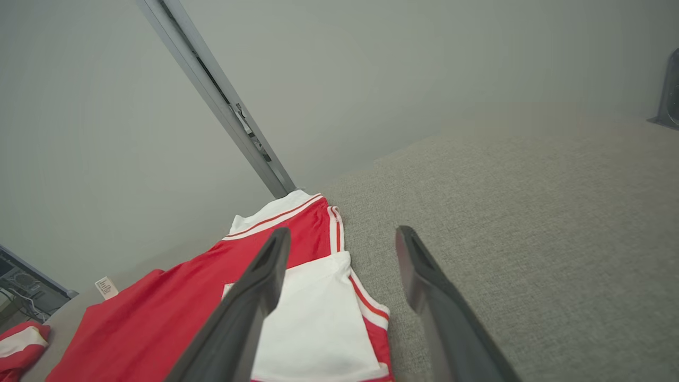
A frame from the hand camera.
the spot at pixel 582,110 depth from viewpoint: 0.297m
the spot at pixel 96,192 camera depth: 0.729m
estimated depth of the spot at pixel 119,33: 0.533m
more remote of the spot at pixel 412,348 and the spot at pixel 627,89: the spot at pixel 627,89
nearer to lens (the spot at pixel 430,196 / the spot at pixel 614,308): the spot at pixel 614,308
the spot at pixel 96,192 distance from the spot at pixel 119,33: 0.453m
